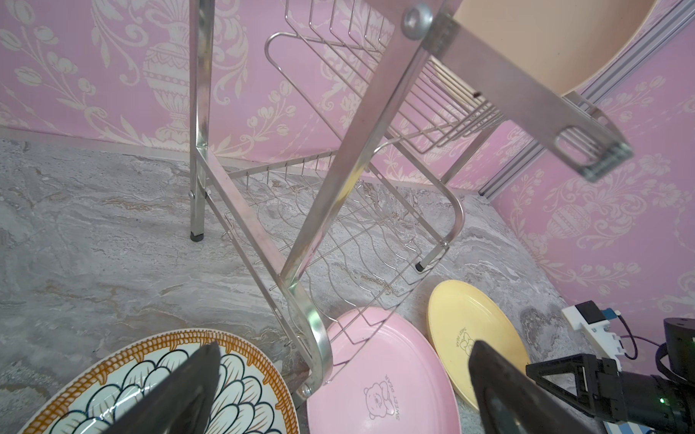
[request] i need the depth for the spot at pixel (x=128, y=307)
(A) 27.3cm
(B) 50.2cm
[reply] A
[request] What's the camera depth reading for the spot at pixel (x=549, y=341)?
(A) 53.9cm
(B) 18.3cm
(C) 31.4cm
[reply] A
[request] Figure out whether the spot at pixel (x=578, y=172) or the spot at pixel (x=357, y=410) is nearer the camera.
(A) the spot at pixel (x=357, y=410)
(B) the spot at pixel (x=578, y=172)
[reply] B
[request] How far does the camera sit from the spot at pixel (x=81, y=59)?
(A) 68.0cm
(B) 31.6cm
(C) 146.2cm
(D) 314.4cm
[reply] B
[request] Can you tell how far the spot at pixel (x=93, y=385) is from the camera?
(A) 21.0cm
(B) 12.8cm
(C) 34.5cm
(D) 56.7cm
[reply] A
[request] What is the distance between the camera and the spot at pixel (x=167, y=388)?
(A) 2.0cm
(B) 3.8cm
(C) 1.1cm
(D) 7.0cm
[reply] D
